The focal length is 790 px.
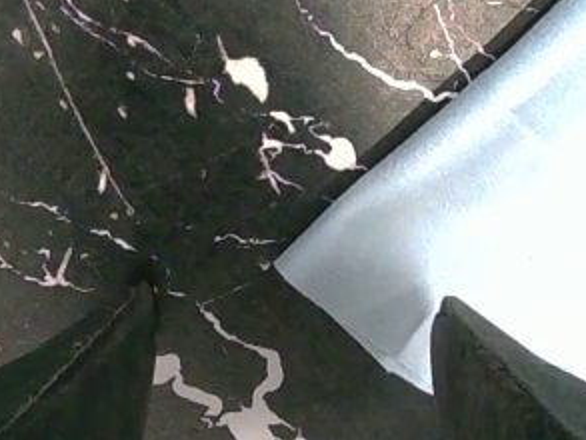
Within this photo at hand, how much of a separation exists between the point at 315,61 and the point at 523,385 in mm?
67

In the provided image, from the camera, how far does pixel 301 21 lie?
0.438 ft

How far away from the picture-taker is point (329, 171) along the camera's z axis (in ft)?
0.476

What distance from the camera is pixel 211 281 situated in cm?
15.1

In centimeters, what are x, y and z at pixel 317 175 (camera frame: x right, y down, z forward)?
(0.4, -0.8, 14.5)

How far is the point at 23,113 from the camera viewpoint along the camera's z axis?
13.4cm

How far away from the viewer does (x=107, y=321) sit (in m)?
0.124

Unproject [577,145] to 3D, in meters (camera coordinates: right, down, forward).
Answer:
(0.054, -0.014, 0.148)

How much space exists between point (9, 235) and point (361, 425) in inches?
3.25

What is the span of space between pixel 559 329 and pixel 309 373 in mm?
54

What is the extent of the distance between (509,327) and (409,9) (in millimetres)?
70

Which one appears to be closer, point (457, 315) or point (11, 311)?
point (457, 315)

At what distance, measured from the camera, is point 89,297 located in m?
0.149

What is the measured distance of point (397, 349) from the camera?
0.533 feet

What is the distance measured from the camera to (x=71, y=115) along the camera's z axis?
0.443 feet

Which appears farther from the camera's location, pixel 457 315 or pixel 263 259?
pixel 263 259

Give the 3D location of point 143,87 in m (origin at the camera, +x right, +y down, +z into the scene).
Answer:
(-0.026, -0.023, 0.135)

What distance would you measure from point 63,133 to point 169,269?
1.26 inches

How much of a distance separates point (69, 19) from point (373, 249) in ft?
0.227

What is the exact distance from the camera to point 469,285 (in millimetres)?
158
